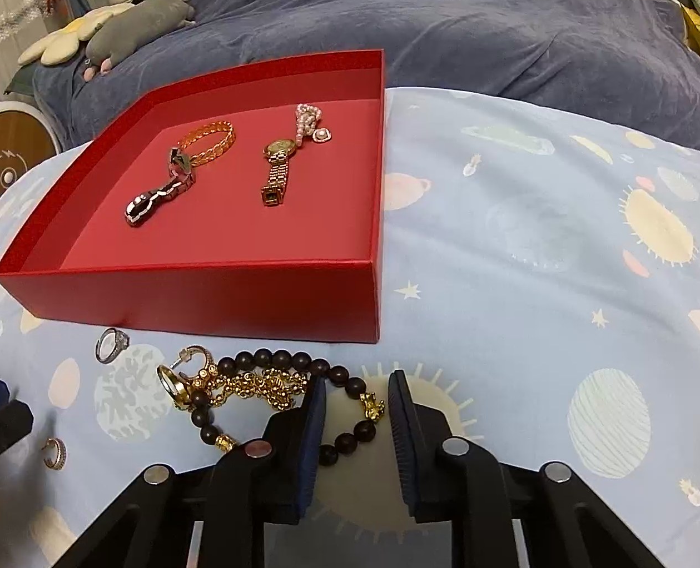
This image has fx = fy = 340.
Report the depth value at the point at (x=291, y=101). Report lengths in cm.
I'd say 28.2 centimetres.

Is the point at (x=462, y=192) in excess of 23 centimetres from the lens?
No

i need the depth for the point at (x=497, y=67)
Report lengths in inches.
Looks like 22.2 inches.

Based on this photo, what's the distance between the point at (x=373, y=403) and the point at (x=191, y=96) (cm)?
That's roughly 32.2 centimetres.

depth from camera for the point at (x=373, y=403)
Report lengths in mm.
That's 120 millimetres.

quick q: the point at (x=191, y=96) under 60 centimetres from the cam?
Yes

